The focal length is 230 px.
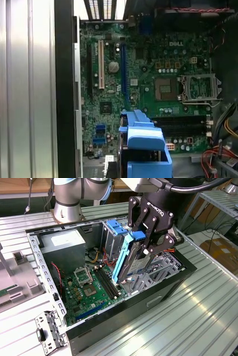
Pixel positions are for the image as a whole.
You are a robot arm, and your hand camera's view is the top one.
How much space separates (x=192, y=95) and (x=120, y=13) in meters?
0.194

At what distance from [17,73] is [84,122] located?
0.155m

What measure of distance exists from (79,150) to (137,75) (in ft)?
0.644

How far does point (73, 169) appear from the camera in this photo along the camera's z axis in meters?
0.248

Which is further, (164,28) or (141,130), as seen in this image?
(164,28)

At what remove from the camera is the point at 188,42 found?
1.353 ft

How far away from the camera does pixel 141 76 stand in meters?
0.408

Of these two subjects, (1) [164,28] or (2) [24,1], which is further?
(2) [24,1]

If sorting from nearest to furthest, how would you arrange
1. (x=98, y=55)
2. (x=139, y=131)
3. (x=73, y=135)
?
(x=139, y=131), (x=73, y=135), (x=98, y=55)

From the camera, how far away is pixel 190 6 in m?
0.269

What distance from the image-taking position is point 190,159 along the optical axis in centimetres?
42.1

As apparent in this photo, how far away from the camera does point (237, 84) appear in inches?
13.38

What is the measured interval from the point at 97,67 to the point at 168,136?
0.179 meters

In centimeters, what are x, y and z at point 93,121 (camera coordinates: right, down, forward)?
(-4.4, 5.8, 40.3)

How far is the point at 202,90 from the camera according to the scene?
410 millimetres

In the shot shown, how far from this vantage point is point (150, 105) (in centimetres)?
40.8

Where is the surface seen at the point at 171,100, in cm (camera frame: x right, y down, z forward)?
(9.6, 2.1, 40.9)

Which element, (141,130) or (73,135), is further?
(73,135)

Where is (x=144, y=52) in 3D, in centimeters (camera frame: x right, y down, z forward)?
(4.6, -6.7, 40.9)

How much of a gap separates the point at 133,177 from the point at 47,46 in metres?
0.362

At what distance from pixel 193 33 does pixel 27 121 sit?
348mm

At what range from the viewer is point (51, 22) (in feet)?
1.377

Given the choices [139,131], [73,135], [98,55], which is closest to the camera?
[139,131]
